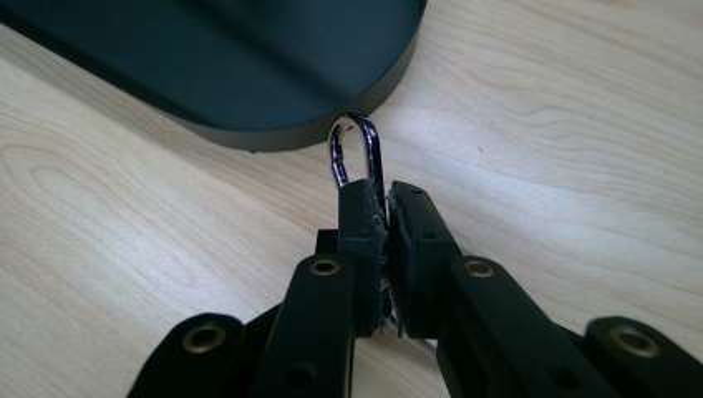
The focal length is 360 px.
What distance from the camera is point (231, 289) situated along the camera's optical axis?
166 millimetres

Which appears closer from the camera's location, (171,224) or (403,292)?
(403,292)

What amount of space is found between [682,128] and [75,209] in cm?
29.5

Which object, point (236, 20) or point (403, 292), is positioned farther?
point (236, 20)

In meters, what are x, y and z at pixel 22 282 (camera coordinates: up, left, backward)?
(-0.040, 0.157, -0.171)

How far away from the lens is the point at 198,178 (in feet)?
0.577

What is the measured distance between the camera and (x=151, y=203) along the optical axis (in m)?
0.175

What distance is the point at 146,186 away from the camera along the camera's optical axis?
176 mm

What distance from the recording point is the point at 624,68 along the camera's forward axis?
17.5 centimetres

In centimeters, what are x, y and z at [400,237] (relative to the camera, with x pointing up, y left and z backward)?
(-1.0, -1.2, -8.9)

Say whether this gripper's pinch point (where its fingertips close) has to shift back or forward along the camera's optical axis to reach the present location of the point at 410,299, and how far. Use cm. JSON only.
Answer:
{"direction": "back", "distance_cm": 3.2}

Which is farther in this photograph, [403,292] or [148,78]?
[148,78]

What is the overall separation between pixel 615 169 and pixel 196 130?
0.637 ft

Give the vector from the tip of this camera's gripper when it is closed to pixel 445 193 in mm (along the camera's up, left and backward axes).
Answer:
(9, -35, -57)

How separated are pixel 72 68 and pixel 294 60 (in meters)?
0.118

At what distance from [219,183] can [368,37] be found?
0.104 m

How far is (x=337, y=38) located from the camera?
18.3cm

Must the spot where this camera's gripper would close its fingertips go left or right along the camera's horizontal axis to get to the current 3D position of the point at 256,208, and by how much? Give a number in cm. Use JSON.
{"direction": "left", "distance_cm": 5.4}

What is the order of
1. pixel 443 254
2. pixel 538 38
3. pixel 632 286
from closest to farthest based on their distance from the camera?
pixel 443 254 < pixel 632 286 < pixel 538 38

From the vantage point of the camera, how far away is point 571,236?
0.535 ft

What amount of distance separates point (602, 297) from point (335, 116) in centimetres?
14.1

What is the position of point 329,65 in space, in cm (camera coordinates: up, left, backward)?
(6.7, 1.1, -18.1)

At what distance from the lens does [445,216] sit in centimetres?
16.7

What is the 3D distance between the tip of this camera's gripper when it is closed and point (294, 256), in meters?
0.068

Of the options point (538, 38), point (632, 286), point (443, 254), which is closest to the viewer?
point (443, 254)

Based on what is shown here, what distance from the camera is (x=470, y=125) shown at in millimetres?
174
